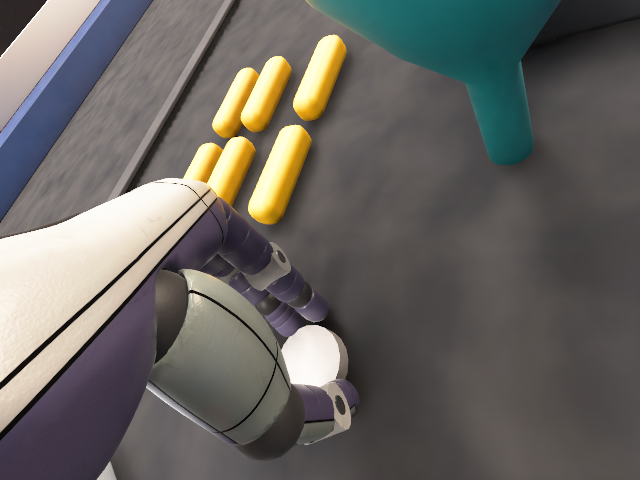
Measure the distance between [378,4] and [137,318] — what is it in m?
0.085

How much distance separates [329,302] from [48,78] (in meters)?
0.961

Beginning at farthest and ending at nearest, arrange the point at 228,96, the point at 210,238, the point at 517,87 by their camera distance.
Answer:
the point at 228,96, the point at 517,87, the point at 210,238

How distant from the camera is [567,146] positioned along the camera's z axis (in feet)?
0.517

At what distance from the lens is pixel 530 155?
165 millimetres

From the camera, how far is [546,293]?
136 mm

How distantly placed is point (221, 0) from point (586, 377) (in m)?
0.678

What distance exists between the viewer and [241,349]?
0.272ft

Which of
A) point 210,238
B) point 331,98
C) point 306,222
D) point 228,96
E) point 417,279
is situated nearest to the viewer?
point 210,238

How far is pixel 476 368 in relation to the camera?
0.450 ft

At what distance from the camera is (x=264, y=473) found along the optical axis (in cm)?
16.5

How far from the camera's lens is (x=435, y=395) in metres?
0.141

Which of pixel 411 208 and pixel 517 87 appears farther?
pixel 411 208

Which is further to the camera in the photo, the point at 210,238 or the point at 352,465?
the point at 352,465

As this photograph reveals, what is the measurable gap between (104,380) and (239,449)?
54mm

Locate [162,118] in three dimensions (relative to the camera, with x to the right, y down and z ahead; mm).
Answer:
(-192, -148, 434)

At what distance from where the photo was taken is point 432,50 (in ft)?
0.333

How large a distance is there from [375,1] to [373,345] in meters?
0.133

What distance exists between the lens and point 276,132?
0.297m

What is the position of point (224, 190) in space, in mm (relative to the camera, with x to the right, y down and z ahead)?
(-72, -38, 270)

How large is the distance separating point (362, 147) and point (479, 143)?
7.3 centimetres

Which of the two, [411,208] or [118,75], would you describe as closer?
[411,208]

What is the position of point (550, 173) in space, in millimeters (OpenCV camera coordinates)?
(101, -29, 156)
